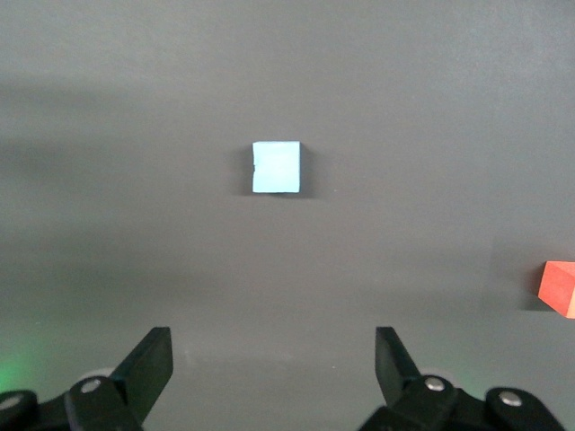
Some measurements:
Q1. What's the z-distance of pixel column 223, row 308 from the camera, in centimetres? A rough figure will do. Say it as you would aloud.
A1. Fifty-four centimetres

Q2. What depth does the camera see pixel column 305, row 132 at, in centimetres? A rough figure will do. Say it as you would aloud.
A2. Forty-eight centimetres

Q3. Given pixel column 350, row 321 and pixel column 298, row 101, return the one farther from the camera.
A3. Pixel column 350, row 321

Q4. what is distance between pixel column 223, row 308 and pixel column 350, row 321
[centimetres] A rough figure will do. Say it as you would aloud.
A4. Twenty centimetres

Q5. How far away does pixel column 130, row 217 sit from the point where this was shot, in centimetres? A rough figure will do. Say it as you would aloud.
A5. Fifty centimetres

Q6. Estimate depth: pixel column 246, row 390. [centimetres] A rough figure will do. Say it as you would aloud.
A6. Fifty-eight centimetres

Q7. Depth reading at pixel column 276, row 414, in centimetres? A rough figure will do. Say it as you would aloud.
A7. Fifty-nine centimetres

